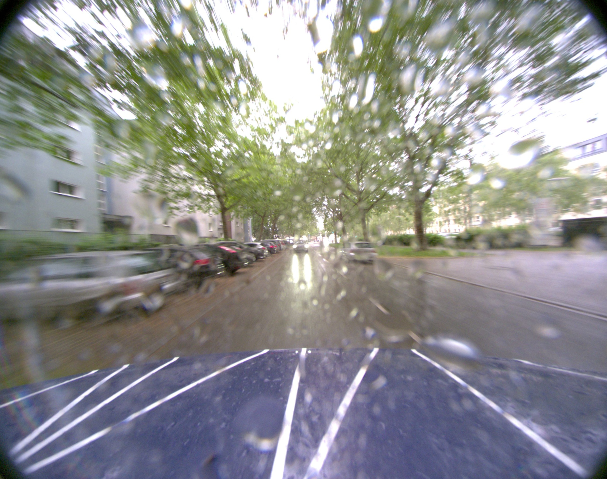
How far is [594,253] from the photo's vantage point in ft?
33.9

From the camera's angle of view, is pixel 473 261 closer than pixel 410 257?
Yes

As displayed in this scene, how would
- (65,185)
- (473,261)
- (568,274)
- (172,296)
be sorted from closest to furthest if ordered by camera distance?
(172,296), (568,274), (473,261), (65,185)

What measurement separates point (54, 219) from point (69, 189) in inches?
162

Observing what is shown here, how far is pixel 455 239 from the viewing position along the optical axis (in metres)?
19.9

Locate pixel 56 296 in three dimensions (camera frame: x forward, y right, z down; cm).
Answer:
(393, -458, 101)

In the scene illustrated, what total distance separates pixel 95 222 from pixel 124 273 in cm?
2015

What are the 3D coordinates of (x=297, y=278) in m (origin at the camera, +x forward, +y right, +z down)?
(9.37, -0.29, 1.59)

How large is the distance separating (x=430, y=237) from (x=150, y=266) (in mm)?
26016

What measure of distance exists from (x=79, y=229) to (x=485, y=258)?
2868cm

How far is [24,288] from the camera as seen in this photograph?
4182mm

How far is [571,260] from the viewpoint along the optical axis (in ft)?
29.6

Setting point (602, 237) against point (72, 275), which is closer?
point (72, 275)

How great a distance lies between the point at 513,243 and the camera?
1545 cm

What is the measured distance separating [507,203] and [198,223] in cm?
4486

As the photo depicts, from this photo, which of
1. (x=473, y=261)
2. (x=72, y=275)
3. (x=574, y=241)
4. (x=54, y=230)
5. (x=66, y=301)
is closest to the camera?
(x=66, y=301)

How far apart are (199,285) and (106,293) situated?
8.67ft

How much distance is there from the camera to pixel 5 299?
12.8 ft

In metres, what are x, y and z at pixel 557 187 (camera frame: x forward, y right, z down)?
(25.73, 30.54, -6.50)

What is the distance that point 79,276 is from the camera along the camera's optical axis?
435cm

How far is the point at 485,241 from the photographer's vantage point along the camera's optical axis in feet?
54.5

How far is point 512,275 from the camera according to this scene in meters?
7.57

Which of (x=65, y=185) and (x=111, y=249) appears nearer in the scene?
(x=111, y=249)
